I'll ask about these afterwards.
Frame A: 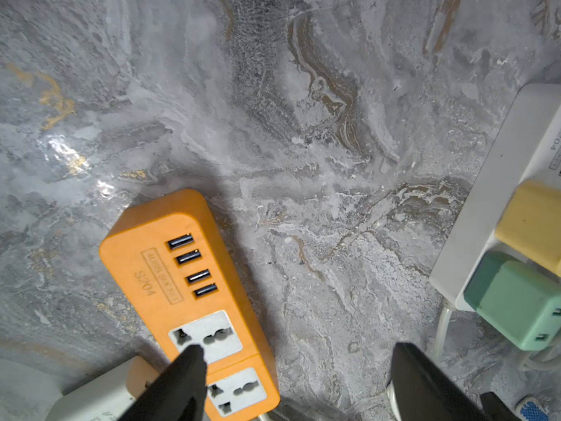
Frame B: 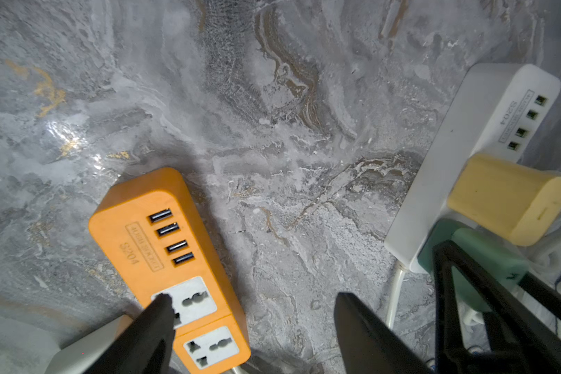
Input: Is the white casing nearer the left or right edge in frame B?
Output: Right.
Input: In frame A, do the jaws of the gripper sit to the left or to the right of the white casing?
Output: Right.
